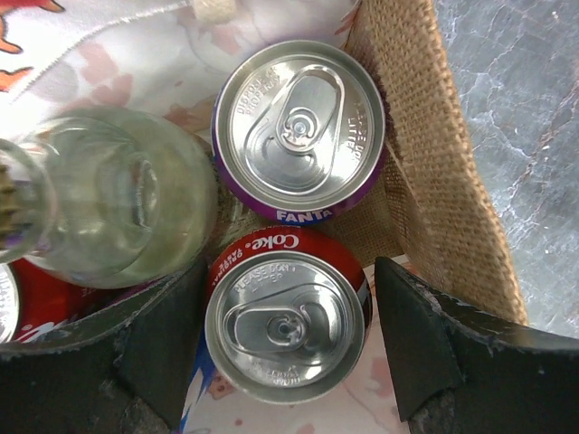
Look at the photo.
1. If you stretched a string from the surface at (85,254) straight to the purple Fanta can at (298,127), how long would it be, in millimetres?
70 millimeters
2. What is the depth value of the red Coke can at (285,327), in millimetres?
117 millimeters
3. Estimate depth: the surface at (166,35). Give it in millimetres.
115 millimeters
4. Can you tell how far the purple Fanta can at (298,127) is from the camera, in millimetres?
111 millimeters
